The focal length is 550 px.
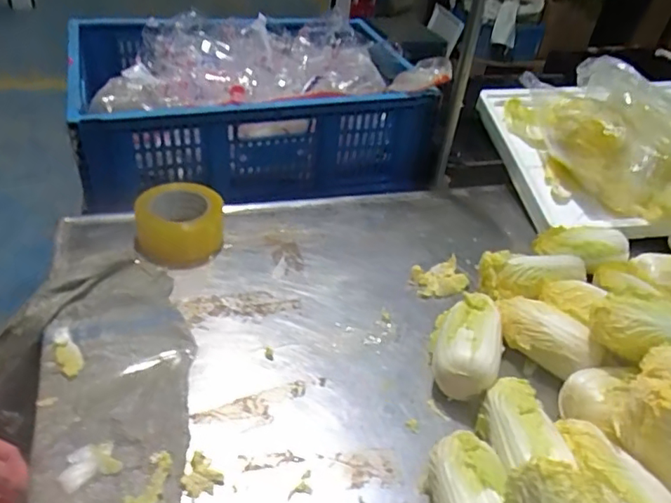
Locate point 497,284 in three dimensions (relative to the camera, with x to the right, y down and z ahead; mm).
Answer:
(214, 43, 726)

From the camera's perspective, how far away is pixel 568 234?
81.8 centimetres

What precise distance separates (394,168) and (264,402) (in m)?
0.547

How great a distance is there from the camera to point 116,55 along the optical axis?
1.058 meters

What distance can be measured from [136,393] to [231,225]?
0.320 metres

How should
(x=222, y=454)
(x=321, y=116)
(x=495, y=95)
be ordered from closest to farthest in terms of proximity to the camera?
(x=222, y=454) → (x=321, y=116) → (x=495, y=95)

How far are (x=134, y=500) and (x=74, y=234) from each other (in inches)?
16.41

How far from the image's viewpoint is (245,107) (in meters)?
0.825

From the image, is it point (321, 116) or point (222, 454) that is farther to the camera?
point (321, 116)

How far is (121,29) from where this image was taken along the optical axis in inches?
39.64

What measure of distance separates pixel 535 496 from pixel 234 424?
302 millimetres

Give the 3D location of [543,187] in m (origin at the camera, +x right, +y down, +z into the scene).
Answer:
(0.362, -0.110, 0.953)

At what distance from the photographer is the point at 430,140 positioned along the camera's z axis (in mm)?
977

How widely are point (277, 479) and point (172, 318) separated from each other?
0.799ft

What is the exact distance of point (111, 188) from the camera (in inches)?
32.17

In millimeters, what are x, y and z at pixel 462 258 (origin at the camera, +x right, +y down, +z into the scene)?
(194, 11, 839)

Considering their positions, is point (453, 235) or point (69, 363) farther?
point (453, 235)

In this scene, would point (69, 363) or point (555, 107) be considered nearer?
point (69, 363)

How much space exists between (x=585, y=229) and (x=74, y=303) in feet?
2.357

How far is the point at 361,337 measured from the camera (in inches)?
27.13

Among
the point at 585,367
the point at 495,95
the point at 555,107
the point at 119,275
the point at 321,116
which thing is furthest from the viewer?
the point at 495,95

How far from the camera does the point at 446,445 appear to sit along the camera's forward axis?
52.1cm

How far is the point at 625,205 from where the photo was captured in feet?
2.819
